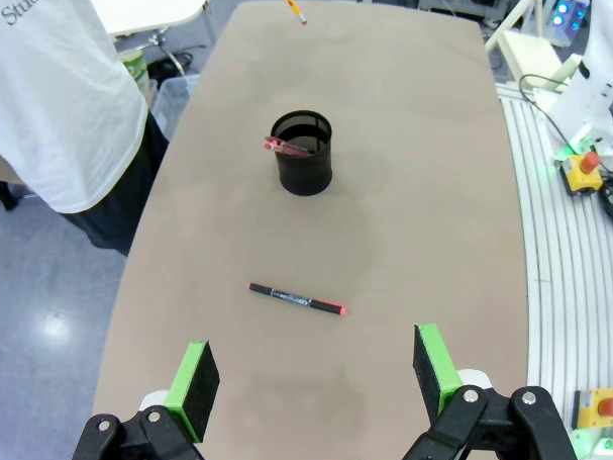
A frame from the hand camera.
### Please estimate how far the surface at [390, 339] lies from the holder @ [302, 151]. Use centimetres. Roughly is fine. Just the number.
27

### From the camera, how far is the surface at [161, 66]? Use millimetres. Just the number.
1993

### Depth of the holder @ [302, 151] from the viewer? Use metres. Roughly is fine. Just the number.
0.47

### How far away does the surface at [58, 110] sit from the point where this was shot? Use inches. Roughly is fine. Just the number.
19

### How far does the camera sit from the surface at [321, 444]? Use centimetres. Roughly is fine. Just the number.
40

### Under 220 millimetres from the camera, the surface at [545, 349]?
nope

